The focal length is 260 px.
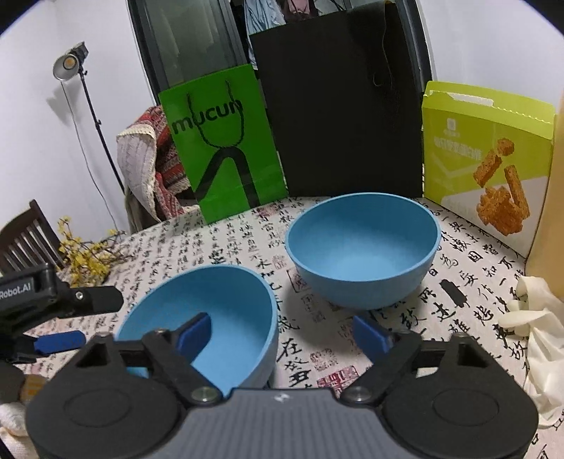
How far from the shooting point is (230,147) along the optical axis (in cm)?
44.0

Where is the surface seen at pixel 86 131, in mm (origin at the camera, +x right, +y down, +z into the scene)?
(-1286, -806, 1207)

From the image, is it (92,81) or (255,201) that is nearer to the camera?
(255,201)

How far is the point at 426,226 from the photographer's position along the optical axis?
241mm

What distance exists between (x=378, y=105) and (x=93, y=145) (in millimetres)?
1746

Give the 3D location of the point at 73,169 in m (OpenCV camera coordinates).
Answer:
(-1.369, -0.558, 1.236)

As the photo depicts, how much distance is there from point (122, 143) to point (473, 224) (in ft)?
4.000

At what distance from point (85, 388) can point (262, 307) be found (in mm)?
181

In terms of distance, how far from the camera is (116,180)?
1.446 meters

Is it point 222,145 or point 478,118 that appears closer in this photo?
point 478,118

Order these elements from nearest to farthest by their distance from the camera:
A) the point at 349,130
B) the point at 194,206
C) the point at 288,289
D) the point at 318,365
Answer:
the point at 318,365 → the point at 288,289 → the point at 349,130 → the point at 194,206

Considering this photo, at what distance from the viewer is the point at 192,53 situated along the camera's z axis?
140.1 centimetres

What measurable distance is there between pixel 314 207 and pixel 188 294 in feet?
0.551

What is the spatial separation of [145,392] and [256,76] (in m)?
0.480

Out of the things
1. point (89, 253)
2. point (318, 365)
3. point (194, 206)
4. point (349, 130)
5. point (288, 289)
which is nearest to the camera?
point (318, 365)

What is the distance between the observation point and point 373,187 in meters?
0.433

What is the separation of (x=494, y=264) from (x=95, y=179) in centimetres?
200.9

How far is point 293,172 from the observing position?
480mm

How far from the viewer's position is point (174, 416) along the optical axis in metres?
0.045

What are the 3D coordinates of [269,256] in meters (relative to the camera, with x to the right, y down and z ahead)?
(-0.019, 0.002, 0.369)

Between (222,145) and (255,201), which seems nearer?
(222,145)

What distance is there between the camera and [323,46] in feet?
1.019

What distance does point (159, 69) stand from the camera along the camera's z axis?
1364mm
